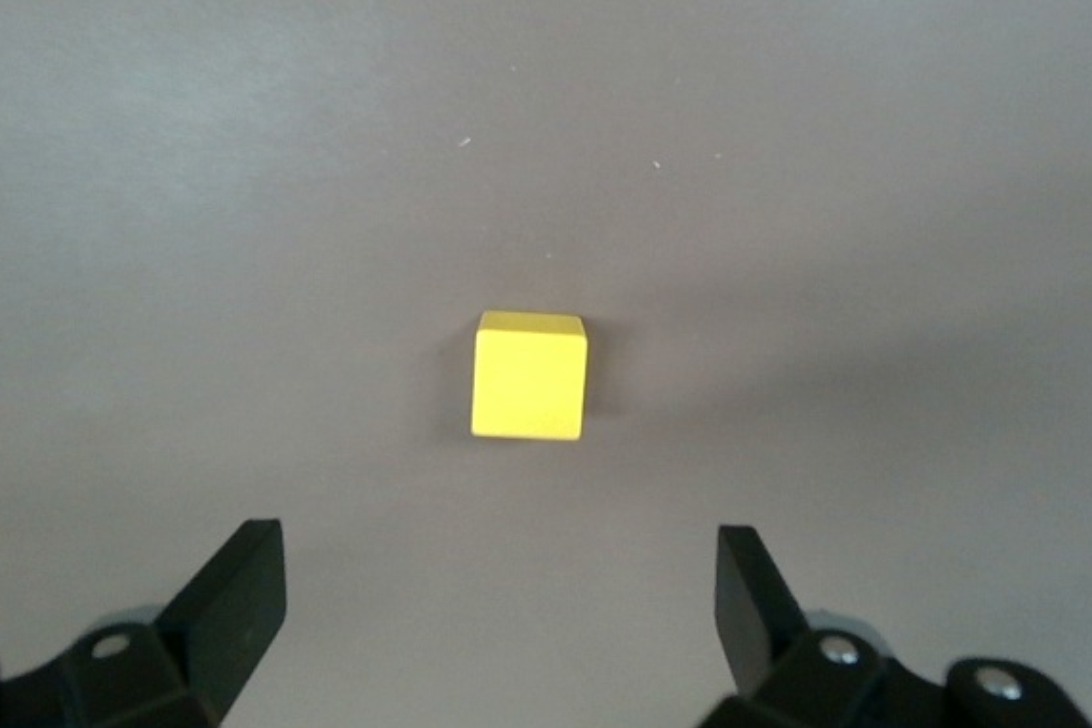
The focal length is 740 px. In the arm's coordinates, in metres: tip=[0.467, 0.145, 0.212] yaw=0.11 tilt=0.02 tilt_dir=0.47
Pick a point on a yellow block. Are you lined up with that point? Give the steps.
Yellow block: at (526, 353)
Where the gripper would land: (520, 369)
Error right in the picture ≈ 0.003 m
Error up in the picture ≈ 0.008 m
Picture right, in the arm's axes = (cos(yaw), sin(yaw)) = (cos(0.11), sin(0.11)) = (0.994, 0.110)
Picture up, in the arm's axes = (-sin(yaw), cos(yaw)) = (-0.110, 0.994)
Move = error right × picture right + error up × picture up = 0.003 × (0.994, 0.110) + 0.008 × (-0.110, 0.994) = (0.002, 0.008) m
New position = tip + move = (0.467, 0.145) + (0.002, 0.008) = (0.469, 0.153) m
Distance to move = √(0.002² + 0.008²) = 0.008 m
Lined up (within 0.02 m)? 0.008 < 0.02, so yes
